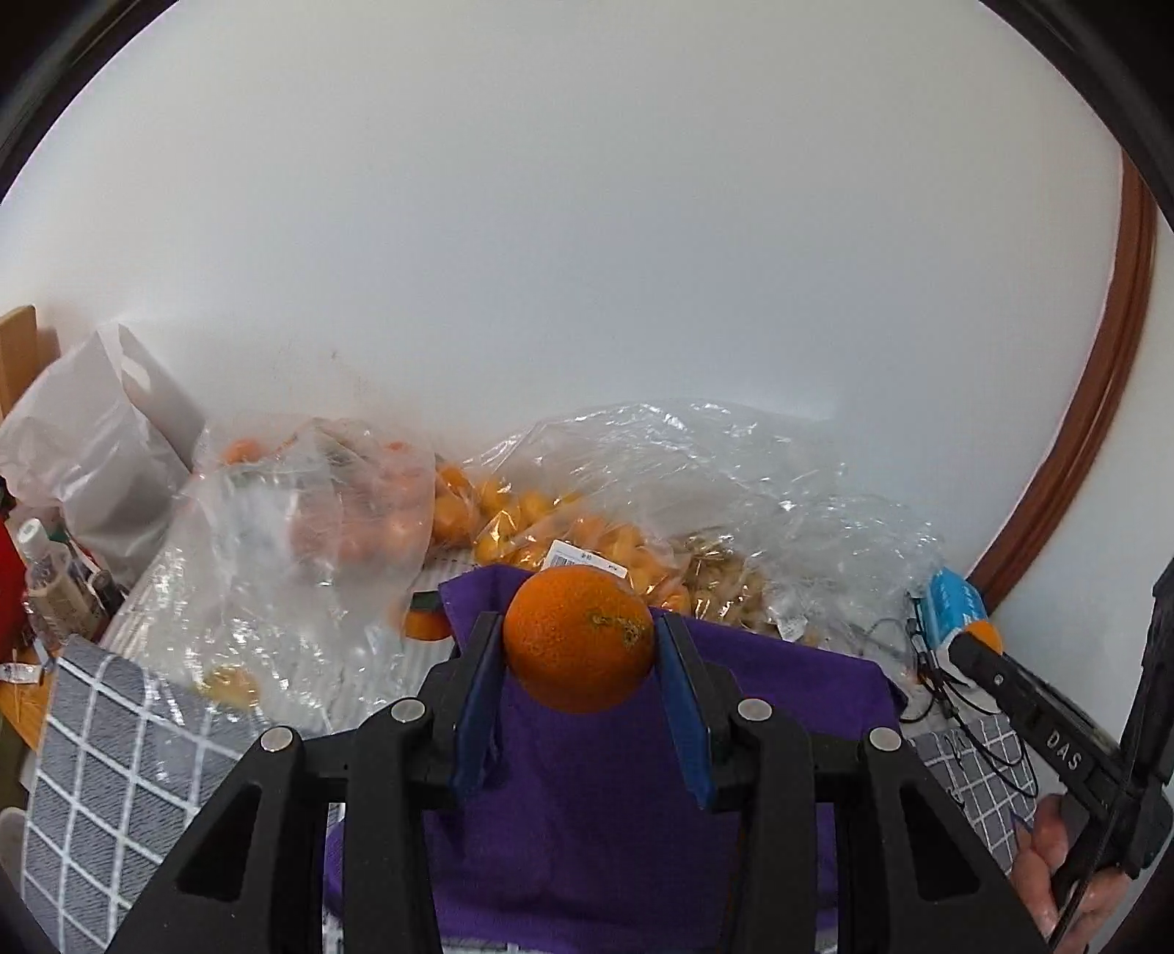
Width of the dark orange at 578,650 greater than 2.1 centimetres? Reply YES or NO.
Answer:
YES
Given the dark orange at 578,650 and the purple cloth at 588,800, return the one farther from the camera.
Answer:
the purple cloth
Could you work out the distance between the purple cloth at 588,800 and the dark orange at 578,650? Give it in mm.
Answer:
approx. 163 millimetres
